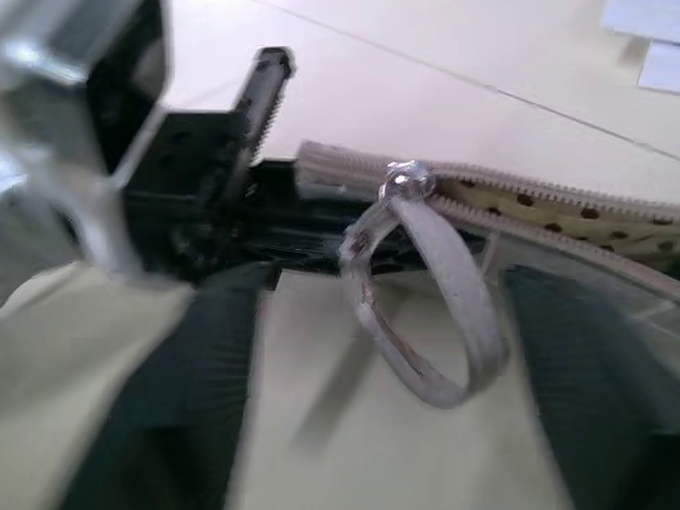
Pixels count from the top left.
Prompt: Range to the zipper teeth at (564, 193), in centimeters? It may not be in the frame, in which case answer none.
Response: 12.2

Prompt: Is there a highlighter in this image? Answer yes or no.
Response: No

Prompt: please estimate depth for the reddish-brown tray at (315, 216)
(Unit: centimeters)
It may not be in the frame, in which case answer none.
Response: none

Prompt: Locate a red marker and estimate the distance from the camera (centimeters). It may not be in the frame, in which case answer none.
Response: none

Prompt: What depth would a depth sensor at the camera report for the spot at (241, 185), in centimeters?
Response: 15.3

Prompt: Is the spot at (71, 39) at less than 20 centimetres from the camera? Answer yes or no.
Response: Yes

